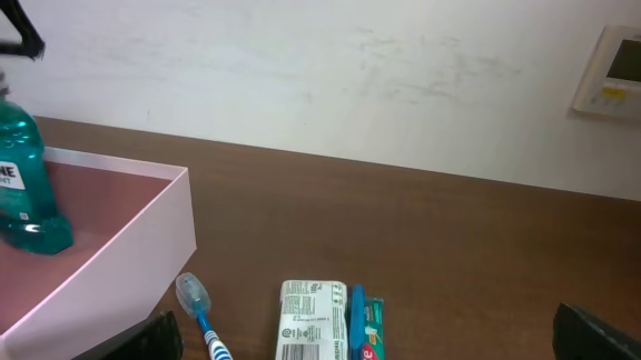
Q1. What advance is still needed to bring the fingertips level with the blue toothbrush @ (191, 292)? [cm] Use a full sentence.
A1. To be level with the blue toothbrush @ (191, 292), the gripper must still advance 16 cm.

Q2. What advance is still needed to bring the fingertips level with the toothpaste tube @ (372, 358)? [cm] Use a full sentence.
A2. To be level with the toothpaste tube @ (372, 358), the gripper must still advance 11 cm.

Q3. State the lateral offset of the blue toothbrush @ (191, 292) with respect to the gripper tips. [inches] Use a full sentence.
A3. Seen from the wrist camera, the blue toothbrush @ (191, 292) is offset from the fingertips by 5 in to the left.

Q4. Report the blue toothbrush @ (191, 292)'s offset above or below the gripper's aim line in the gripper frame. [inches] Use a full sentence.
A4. For the arm to point straight at the blue toothbrush @ (191, 292), its up/down shift in the tool frame is 5 in down.

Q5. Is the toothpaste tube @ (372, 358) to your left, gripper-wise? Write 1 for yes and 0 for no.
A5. 0

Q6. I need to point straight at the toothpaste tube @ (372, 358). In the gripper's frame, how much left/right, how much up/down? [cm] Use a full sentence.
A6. To line the gripper up with the toothpaste tube @ (372, 358) in its own frame, it should move 1 cm to the right and 14 cm down.

